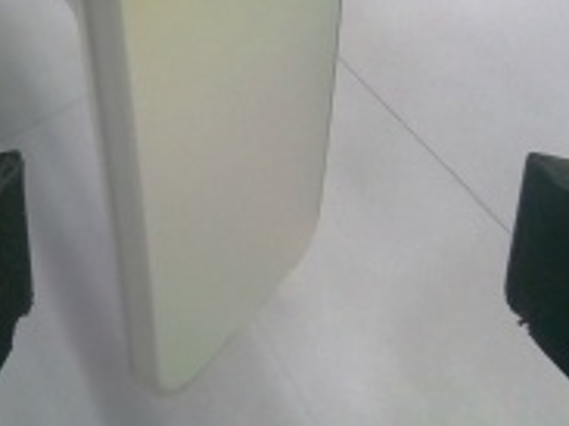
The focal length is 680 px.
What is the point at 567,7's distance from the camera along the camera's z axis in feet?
0.99

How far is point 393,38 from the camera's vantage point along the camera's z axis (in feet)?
1.00

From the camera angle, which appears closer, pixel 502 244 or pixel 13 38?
pixel 502 244

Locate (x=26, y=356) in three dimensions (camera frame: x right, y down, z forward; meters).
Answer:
(-0.096, 0.053, 0.247)

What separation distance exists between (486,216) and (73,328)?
0.16 m

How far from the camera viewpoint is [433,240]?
0.25m

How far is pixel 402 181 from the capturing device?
0.870ft

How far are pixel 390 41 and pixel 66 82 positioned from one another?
15.7cm

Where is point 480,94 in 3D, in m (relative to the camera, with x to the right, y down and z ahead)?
(0.079, -0.048, 0.282)

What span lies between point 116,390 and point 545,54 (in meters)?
0.22

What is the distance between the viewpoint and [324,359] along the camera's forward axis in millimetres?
232

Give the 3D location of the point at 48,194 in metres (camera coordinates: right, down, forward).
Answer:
(-0.103, -0.008, 0.287)

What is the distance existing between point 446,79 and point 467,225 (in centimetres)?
7.2

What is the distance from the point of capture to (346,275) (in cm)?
24.7

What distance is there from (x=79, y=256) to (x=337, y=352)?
10.9 cm

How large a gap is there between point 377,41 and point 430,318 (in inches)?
5.26

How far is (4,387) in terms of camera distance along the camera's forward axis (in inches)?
9.50

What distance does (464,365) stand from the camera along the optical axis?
0.736 feet

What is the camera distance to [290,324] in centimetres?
23.9

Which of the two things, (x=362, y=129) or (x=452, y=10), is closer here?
(x=362, y=129)

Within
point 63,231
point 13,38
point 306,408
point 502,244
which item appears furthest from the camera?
point 13,38

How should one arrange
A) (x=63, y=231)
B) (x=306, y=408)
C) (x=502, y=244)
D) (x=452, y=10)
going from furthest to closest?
(x=452, y=10)
(x=63, y=231)
(x=502, y=244)
(x=306, y=408)

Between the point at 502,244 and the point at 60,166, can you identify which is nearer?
the point at 502,244
